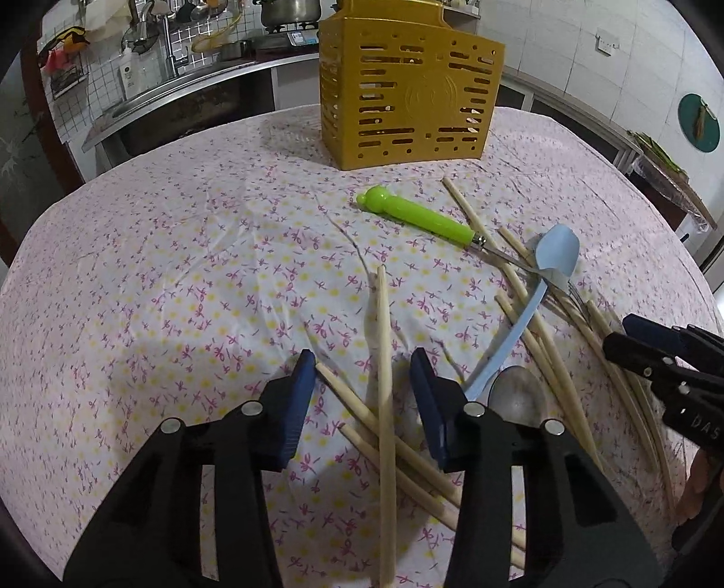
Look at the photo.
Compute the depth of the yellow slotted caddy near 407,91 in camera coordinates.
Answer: Maybe 0.174 m.
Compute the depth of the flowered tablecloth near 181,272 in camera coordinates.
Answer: Maybe 0.149 m.
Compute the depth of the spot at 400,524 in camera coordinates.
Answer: Maybe 0.082 m.
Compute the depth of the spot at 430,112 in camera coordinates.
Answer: Maybe 0.195 m.
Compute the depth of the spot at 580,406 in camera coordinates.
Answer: Maybe 0.105 m.
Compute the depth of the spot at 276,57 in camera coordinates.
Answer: Maybe 0.647 m.
